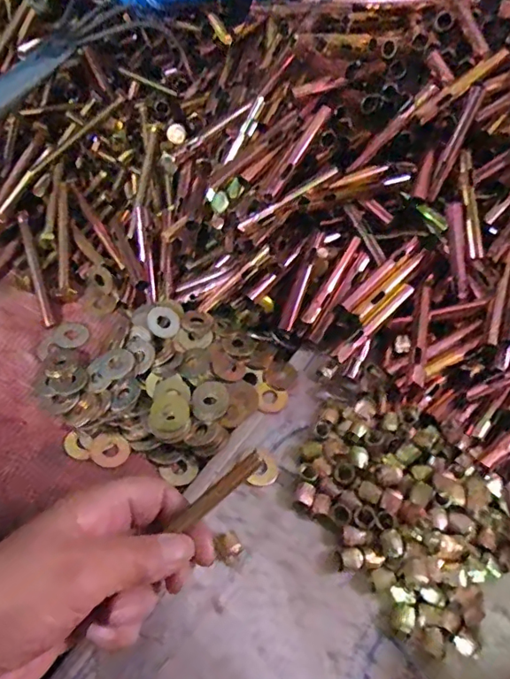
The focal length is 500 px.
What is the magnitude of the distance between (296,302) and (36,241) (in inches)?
8.46

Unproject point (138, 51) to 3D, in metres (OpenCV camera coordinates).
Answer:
(-0.109, -0.270, 0.462)

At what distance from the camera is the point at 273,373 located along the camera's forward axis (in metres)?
0.359

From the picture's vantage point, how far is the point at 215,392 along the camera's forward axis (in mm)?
338

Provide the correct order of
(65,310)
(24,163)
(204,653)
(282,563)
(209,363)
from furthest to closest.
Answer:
1. (24,163)
2. (65,310)
3. (209,363)
4. (282,563)
5. (204,653)

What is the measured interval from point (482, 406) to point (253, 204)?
0.215 m

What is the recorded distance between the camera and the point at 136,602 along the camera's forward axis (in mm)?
235

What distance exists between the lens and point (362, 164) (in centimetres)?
38.7

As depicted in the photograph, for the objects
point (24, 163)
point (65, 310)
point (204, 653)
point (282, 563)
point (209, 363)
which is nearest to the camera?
point (204, 653)

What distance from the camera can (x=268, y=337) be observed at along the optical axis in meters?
0.373

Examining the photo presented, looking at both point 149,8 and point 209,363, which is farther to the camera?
point 149,8

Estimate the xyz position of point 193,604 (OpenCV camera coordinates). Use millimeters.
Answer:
(-33, 141, 267)

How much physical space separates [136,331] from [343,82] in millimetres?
249

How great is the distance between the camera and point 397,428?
327mm

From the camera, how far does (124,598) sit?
22.9cm

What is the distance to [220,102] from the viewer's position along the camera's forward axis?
426mm

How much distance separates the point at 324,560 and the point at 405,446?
8.5 cm

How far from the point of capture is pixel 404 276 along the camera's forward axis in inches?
14.96

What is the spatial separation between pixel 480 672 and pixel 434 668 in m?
0.024

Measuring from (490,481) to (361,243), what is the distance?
190 mm

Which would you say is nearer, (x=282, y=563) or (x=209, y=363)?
(x=282, y=563)

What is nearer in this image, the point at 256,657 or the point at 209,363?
the point at 256,657

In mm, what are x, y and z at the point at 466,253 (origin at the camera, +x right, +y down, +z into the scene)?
(156, -64, 370)
